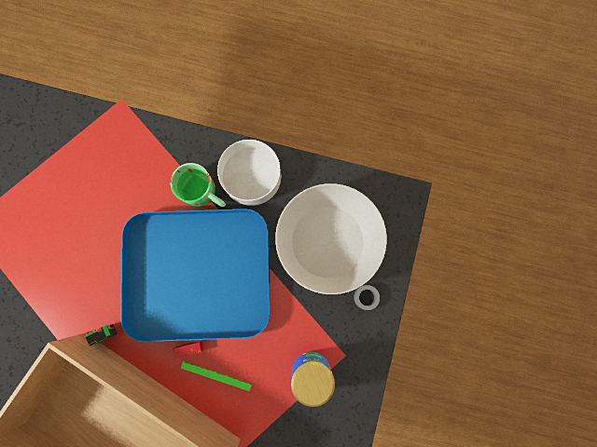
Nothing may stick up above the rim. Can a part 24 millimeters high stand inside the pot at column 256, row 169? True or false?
true
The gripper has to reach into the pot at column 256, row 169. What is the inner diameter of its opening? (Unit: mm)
117 millimeters
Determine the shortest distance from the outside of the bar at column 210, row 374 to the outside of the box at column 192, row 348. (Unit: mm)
12 millimeters
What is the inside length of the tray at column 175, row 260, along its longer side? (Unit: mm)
276 millimeters
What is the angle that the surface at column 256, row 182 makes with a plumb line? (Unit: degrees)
90°
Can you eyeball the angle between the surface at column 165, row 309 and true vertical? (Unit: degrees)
90°
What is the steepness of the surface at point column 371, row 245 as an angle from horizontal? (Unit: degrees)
66°
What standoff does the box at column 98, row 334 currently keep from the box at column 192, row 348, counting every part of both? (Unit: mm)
117 millimeters
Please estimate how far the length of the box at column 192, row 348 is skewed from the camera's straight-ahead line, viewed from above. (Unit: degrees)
75°
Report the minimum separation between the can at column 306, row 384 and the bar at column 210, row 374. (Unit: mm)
80 millimeters
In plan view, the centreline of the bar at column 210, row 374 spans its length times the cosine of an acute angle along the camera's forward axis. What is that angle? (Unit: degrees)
73°
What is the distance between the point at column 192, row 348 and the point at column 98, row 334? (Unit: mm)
172 millimeters
